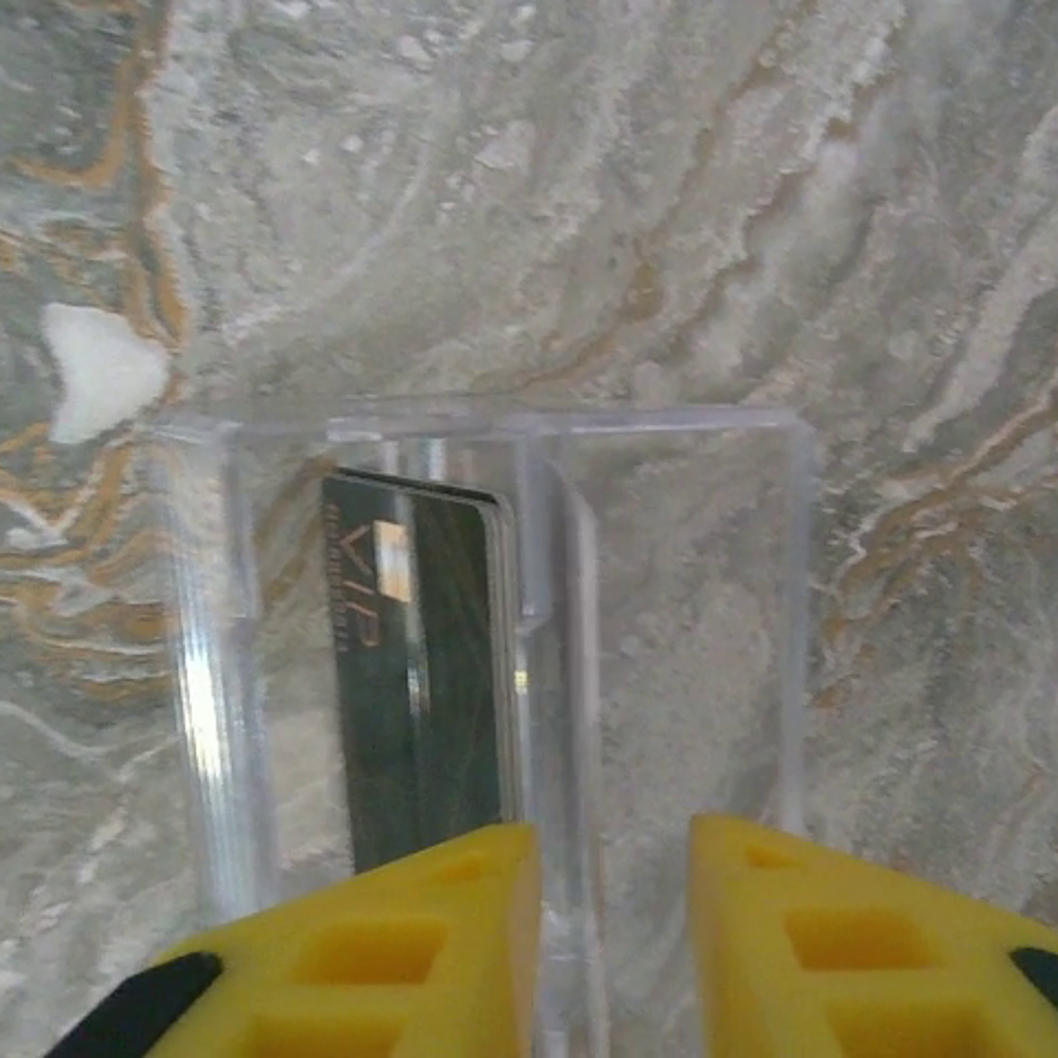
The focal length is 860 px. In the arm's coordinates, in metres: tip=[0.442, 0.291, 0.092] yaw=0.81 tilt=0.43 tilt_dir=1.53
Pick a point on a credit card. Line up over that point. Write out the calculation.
Credit card: pixel (417, 549)
Spot straight below the gripper: (485, 665)
Gap right in the picture: about -0.015 m
Gap up in the picture: about 0.030 m
Picture right, in the arm's axes = (cos(yaw), sin(yaw)) = (cos(0.81), sin(0.81)) = (0.689, 0.724)
Picture up, in the arm's axes = (-sin(yaw), cos(yaw)) = (-0.724, 0.689)
Move = gap right * picture right + gap up * picture up = -0.015 * (0.689, 0.724) + 0.030 * (-0.724, 0.689) = (-0.032, 0.010) m
New position = tip + move = (0.442, 0.291) + (-0.032, 0.010) = (0.410, 0.301) m
Distance to move = sqrt((-0.032)^2 + 0.010^2) = 0.034 m
Lined up before moving (within 0.02 m)? 0.034 >= 0.02, so no
